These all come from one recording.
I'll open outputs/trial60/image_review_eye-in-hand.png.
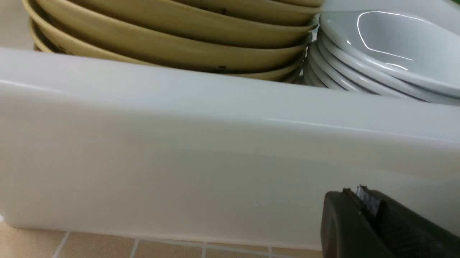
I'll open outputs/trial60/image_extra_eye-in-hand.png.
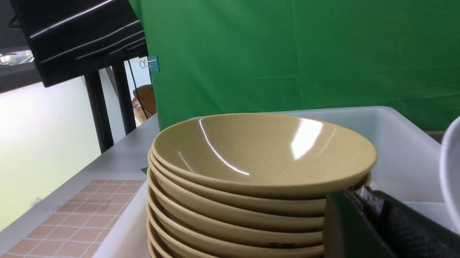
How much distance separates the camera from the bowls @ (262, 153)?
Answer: around 0.413 m
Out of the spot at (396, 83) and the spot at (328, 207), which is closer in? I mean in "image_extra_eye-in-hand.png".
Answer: the spot at (328, 207)
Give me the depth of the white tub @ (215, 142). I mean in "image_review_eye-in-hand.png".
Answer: around 0.150 m
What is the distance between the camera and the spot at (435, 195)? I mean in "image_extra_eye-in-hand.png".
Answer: around 0.406 m
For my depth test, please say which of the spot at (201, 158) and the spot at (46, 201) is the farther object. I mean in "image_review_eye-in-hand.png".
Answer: the spot at (46, 201)
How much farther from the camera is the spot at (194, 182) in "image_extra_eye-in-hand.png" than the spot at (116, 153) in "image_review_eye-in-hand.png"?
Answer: 0.077 m
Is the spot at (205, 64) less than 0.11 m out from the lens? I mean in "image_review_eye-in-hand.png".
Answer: no
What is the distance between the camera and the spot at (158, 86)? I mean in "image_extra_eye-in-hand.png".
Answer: around 0.743 m
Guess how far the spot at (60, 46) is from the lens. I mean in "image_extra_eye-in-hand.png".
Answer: around 0.737 m
